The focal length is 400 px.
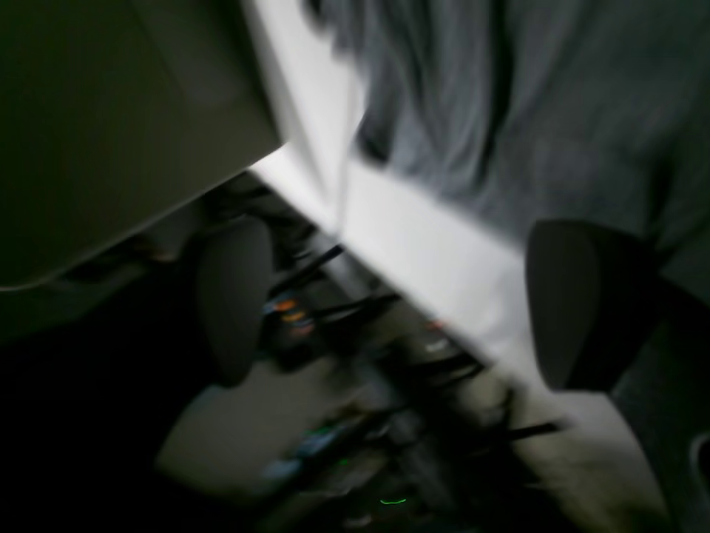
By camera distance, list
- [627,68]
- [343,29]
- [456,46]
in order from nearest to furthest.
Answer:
[627,68]
[456,46]
[343,29]

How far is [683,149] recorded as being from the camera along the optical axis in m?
0.153

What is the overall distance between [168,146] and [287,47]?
0.694 ft

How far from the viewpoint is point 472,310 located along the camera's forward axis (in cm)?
44.6

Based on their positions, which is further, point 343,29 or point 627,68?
point 343,29

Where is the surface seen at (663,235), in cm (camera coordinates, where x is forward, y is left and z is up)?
(18.3, -15.4, 1.6)

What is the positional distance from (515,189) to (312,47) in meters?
0.252

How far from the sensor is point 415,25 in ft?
0.825

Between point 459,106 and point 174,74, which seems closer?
point 459,106

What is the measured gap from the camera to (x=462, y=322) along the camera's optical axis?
0.496 metres

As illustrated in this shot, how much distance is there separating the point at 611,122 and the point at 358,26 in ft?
0.675

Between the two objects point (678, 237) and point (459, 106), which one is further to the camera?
point (459, 106)

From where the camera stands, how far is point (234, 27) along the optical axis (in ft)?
1.797

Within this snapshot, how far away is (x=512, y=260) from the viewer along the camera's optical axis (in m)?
0.316

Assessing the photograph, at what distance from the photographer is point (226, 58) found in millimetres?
564

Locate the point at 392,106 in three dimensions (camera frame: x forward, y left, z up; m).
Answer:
(0.332, -0.032, 0.132)

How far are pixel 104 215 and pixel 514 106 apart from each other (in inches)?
18.98

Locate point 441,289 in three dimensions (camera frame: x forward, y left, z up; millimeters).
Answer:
(494, -109, -29)

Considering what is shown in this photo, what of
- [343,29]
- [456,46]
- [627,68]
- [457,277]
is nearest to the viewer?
[627,68]

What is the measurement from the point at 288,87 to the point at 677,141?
17.80 inches

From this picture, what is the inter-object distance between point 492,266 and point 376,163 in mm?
169

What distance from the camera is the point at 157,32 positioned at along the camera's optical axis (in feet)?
1.657

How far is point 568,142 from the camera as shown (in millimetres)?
202
